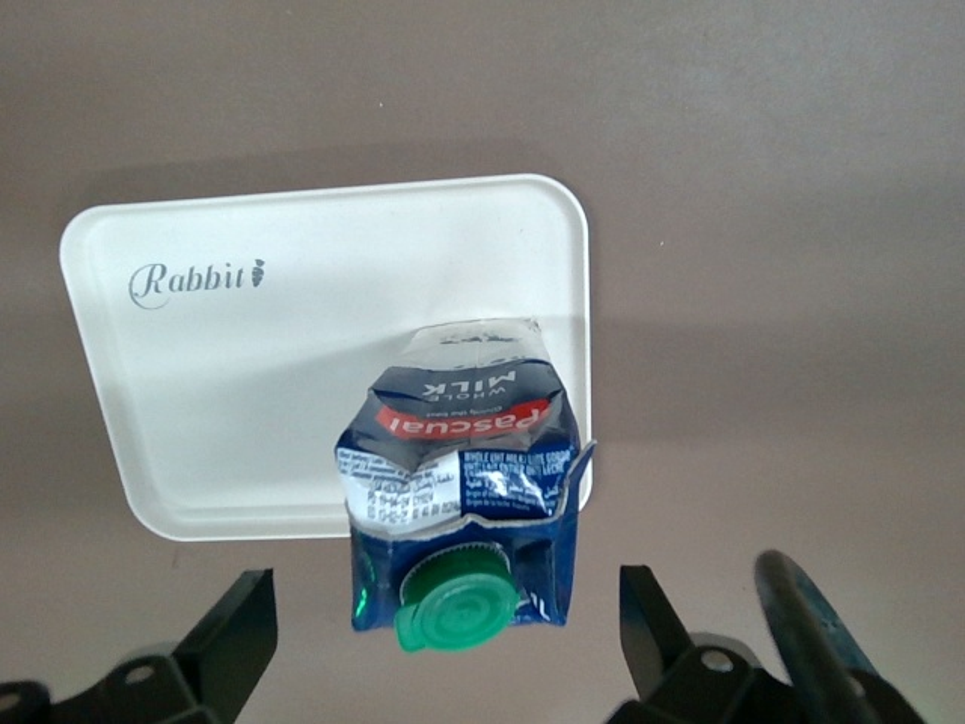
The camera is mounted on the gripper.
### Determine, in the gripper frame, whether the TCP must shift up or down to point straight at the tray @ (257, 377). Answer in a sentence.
Shift up.

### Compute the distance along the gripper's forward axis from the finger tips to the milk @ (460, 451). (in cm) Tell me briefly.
2.4 centimetres forward.

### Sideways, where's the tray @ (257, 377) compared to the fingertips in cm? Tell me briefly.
From here, 12.8 centimetres left.

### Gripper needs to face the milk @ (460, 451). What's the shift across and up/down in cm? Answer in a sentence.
Translate 0.3 centimetres right and 3.0 centimetres up.

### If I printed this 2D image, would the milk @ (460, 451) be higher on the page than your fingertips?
Yes.

